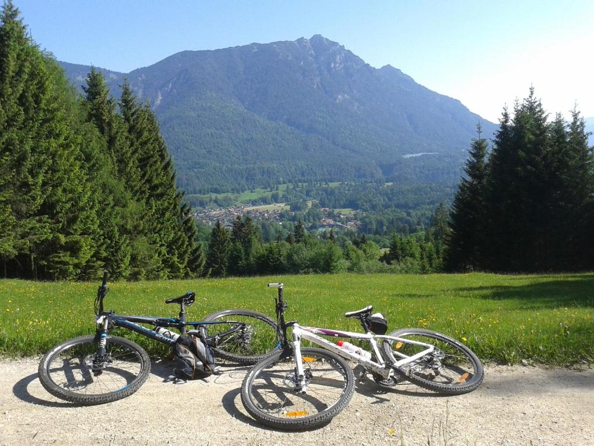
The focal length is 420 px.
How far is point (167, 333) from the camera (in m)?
5.50
